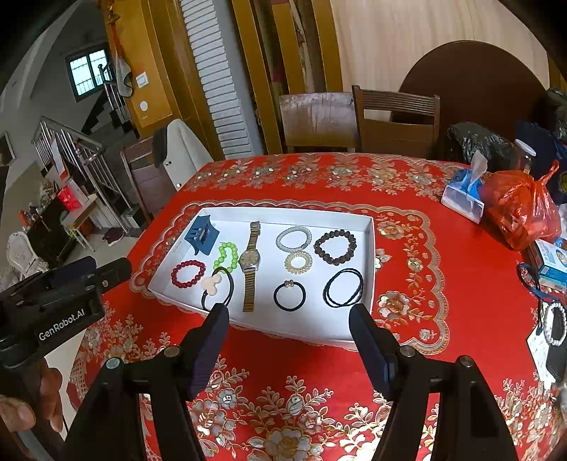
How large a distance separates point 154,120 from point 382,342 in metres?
1.401

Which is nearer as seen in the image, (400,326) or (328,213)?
(400,326)

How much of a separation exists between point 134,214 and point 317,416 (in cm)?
238.3

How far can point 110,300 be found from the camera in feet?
1.135

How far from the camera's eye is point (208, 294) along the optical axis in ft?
1.057

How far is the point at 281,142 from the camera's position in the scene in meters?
1.058

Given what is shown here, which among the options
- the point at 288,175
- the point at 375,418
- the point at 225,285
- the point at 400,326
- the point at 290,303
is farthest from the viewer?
the point at 288,175

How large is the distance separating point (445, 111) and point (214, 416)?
1252 mm

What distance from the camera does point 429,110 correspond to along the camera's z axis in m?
0.632

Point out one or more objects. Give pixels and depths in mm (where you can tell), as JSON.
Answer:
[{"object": "white tray", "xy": [369, 255]}, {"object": "black hair ties", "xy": [342, 287]}, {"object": "watch", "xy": [249, 260], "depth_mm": 345}]

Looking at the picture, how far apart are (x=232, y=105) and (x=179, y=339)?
110.0cm

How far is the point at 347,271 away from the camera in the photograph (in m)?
0.310

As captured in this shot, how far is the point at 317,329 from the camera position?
0.262 metres

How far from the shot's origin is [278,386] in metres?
0.221

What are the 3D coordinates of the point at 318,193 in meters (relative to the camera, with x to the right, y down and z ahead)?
(0.070, -0.125, 0.455)

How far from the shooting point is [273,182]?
0.515 meters

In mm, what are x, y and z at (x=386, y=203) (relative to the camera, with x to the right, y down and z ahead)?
(204, -97, 402)

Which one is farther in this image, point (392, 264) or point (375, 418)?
point (392, 264)
